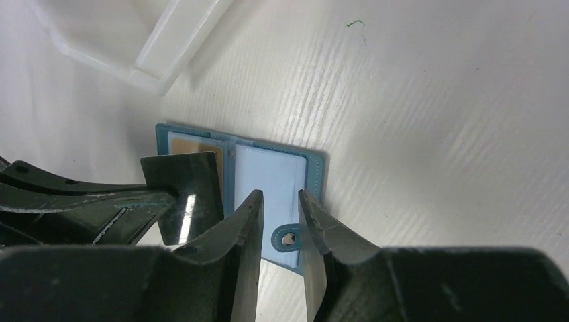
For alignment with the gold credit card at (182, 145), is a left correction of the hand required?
yes
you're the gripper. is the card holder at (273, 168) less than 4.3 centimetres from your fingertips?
no
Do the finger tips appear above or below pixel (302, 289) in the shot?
above
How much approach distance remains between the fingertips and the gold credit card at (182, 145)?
0.087 metres
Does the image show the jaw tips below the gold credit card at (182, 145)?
yes
